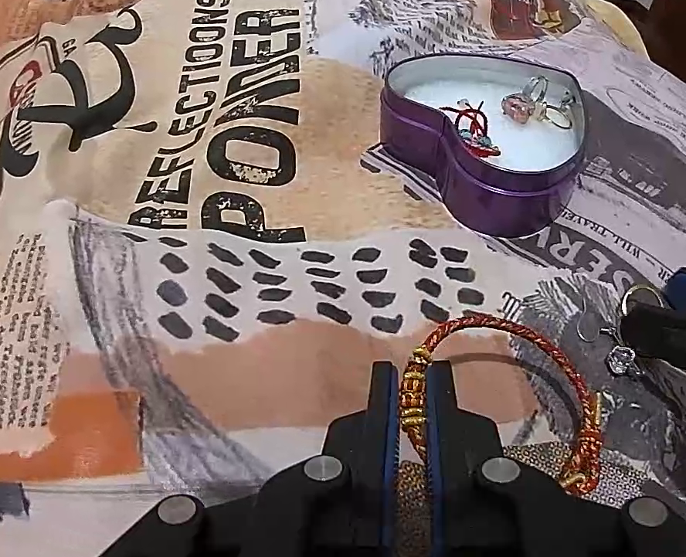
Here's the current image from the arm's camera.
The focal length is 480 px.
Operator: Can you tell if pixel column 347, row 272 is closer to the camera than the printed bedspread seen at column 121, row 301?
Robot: no
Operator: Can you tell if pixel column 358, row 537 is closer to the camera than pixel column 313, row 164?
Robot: yes
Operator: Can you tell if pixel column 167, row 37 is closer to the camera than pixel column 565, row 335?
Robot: no
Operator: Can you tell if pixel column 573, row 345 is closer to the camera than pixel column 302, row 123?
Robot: yes
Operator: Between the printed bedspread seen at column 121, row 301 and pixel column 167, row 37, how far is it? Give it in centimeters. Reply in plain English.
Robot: The estimated distance from the printed bedspread seen at column 121, row 301 to pixel column 167, row 37 is 19.7 centimetres.
